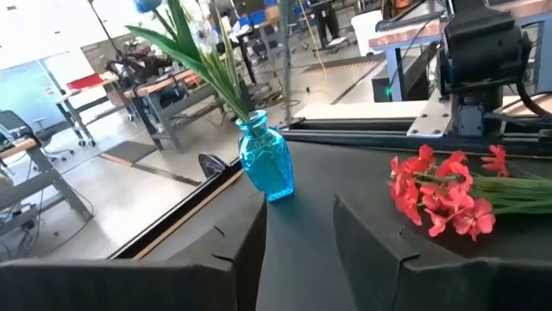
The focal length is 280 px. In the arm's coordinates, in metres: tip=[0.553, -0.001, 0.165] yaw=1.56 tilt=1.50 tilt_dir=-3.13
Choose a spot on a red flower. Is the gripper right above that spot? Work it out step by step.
Red flower: at (474, 220)
Spot straight below the gripper: below the picture
Gap right in the picture: about 0.127 m
Gap up in the picture: about 0.105 m
Picture right, in the arm's axes = (cos(yaw), sin(yaw)) = (cos(1.56), sin(1.56)) = (0.011, 1.000)
Picture up, in the arm's axes = (-sin(yaw), cos(yaw)) = (-1.000, 0.011)
Move = gap right * picture right + gap up * picture up = 0.127 * (0.011, 1.000) + 0.105 * (-1.000, 0.011) = (-0.104, 0.128) m
Goal = tip + move = (0.553, -0.001) + (-0.104, 0.128) = (0.449, 0.127) m
Distance to move = sqrt((-0.104)^2 + 0.128^2) = 0.165 m
Lined up (within 0.02 m)? 0.165 >= 0.02, so no
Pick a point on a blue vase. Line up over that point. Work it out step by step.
Blue vase: at (265, 158)
Spot straight below the gripper: below the picture
Gap right in the picture: about -0.056 m
Gap up in the picture: about 0.257 m
Picture right, in the arm's axes = (cos(yaw), sin(yaw)) = (cos(1.56), sin(1.56)) = (0.011, 1.000)
Picture up, in the arm's axes = (-sin(yaw), cos(yaw)) = (-1.000, 0.011)
Move = gap right * picture right + gap up * picture up = -0.056 * (0.011, 1.000) + 0.257 * (-1.000, 0.011) = (-0.258, -0.053) m
Goal = tip + move = (0.553, -0.001) + (-0.258, -0.053) = (0.295, -0.054) m
Distance to move = sqrt((-0.258)^2 + (-0.053)^2) = 0.263 m
Already lined up (within 0.02 m)? 0.263 >= 0.02, so no
